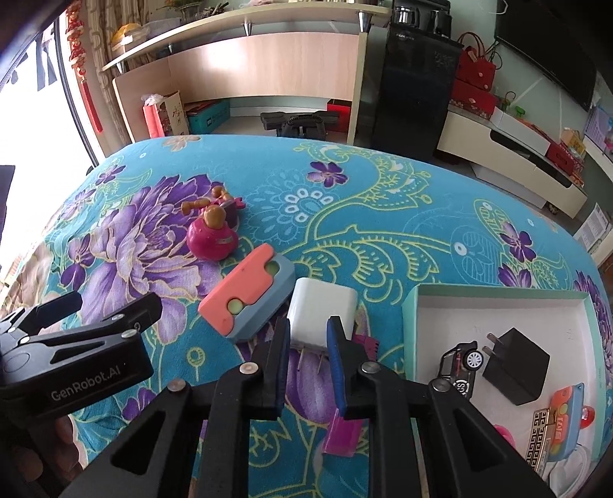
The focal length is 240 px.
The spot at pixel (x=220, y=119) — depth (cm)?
roughly 130.4cm
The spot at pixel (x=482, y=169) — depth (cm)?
roughly 98.8cm
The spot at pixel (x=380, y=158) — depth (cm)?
roughly 26.2cm
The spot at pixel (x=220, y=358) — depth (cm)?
roughly 14.2cm
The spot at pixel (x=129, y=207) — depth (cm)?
roughly 22.6cm
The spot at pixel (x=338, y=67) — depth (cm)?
roughly 87.4cm
